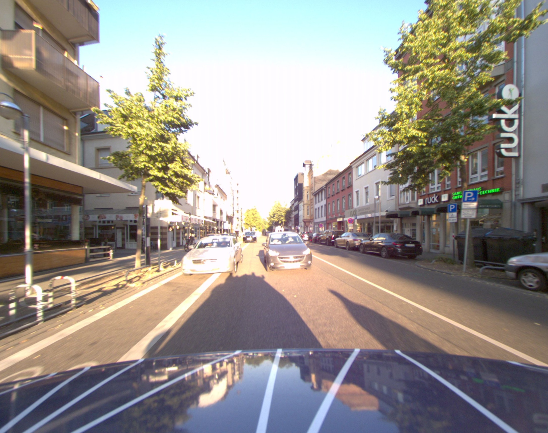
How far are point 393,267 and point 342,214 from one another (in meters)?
22.9

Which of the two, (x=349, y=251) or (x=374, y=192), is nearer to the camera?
(x=349, y=251)

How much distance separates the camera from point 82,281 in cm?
789

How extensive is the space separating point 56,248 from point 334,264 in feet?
38.5

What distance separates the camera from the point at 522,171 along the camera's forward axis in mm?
9833

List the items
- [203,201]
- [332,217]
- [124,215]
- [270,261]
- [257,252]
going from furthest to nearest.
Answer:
[332,217] → [203,201] → [124,215] → [257,252] → [270,261]

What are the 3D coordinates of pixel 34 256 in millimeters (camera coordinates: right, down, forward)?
(-8819, 1514, 8649)

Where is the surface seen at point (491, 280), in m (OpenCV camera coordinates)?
(7.24, 2.13, 7.29)

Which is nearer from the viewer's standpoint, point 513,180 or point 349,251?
point 513,180

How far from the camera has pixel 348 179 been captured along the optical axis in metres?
30.6

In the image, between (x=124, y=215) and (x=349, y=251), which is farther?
(x=124, y=215)

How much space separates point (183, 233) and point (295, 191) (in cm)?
5733

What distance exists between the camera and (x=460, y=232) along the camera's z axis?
514 inches

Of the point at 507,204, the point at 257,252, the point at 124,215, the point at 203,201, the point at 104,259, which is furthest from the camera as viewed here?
the point at 203,201

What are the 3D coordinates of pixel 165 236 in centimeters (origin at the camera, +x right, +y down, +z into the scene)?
(-950, 181, 2042)

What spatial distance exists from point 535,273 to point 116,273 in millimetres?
13755

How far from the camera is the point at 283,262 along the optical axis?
786 cm

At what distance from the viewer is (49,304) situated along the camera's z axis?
5423 mm

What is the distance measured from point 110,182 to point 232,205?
4973 centimetres

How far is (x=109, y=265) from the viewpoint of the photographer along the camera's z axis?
1139cm

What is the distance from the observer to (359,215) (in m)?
23.8

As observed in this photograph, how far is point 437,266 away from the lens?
9802mm

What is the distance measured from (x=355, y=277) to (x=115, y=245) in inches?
859
